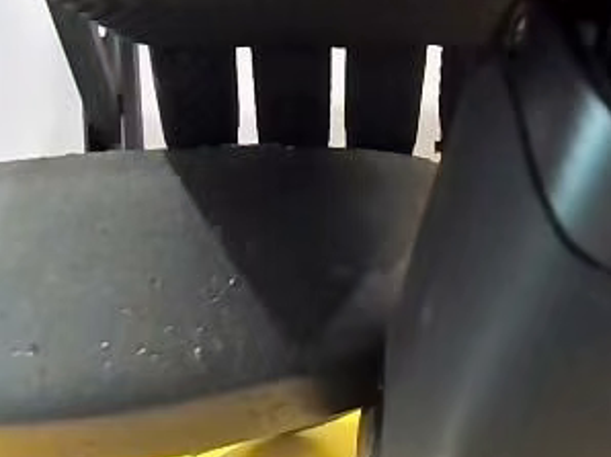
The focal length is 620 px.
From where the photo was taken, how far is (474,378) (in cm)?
7.1

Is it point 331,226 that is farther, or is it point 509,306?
point 331,226

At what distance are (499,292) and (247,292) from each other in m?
0.041

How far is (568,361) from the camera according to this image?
0.211 feet

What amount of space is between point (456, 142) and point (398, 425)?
4.0 centimetres

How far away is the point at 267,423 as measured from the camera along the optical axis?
98mm

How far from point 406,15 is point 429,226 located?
0.025 m

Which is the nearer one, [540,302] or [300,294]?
[540,302]

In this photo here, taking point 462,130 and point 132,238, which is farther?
point 132,238

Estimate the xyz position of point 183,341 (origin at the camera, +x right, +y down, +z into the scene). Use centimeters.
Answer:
(-1.7, 1.6, 9.1)

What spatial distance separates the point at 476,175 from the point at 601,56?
0.017 meters

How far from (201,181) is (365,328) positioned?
3.4 cm

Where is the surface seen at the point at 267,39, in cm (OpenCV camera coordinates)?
(-0.5, -2.5, 8.0)

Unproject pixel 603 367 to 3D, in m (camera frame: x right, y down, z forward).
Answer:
(0.031, 0.014, 0.064)

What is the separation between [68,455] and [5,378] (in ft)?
0.055

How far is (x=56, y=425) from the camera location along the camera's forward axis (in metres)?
0.092

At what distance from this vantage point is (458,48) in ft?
0.239

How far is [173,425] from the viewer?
0.309 feet

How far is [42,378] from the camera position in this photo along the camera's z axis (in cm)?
9.1

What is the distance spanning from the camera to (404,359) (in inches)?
3.23

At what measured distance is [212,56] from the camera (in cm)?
11.9
